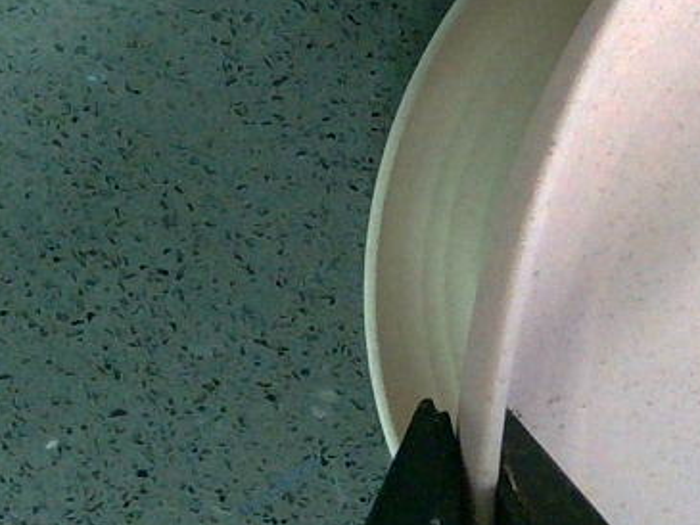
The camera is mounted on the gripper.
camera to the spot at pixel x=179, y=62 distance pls 19.2 cm
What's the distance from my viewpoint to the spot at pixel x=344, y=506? 19.9 cm
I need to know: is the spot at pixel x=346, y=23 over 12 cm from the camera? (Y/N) Y
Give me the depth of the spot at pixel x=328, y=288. 19.6 cm
